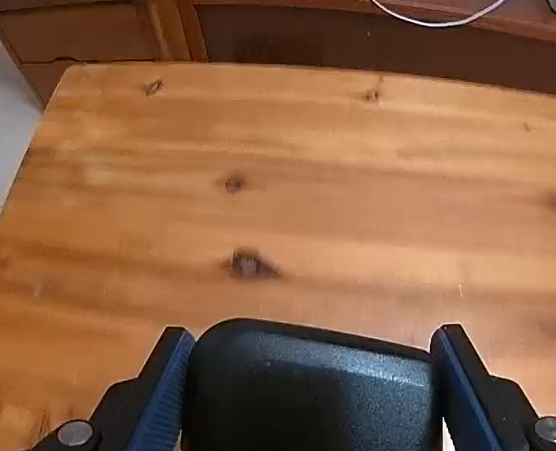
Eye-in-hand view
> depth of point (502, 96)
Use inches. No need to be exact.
approx. 16 in
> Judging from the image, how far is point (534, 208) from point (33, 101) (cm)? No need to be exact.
approx. 141 cm
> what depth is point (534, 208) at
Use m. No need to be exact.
approx. 0.35 m
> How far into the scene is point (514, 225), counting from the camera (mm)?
approx. 340 mm
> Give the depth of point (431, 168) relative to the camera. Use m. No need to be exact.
approx. 0.37 m
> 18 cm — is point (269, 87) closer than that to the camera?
no
